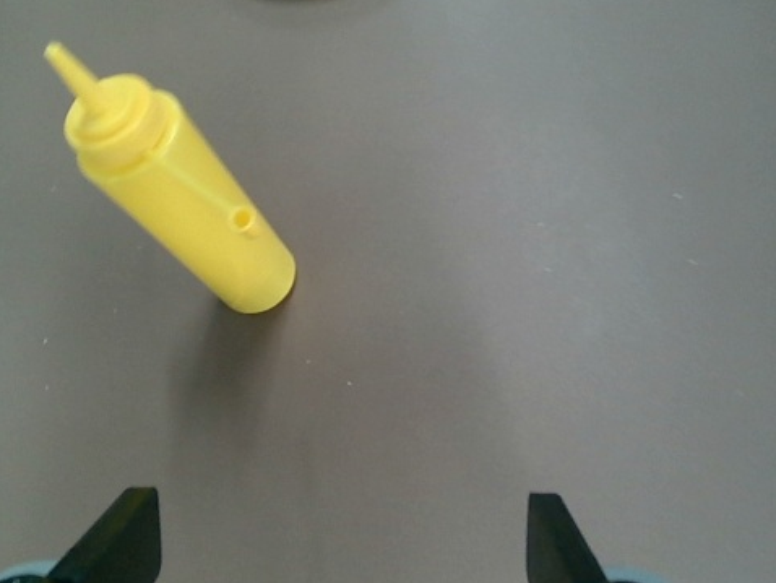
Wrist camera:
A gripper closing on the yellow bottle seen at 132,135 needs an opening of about 4.5 centimeters.
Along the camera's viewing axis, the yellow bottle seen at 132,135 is 23.7 centimeters out.
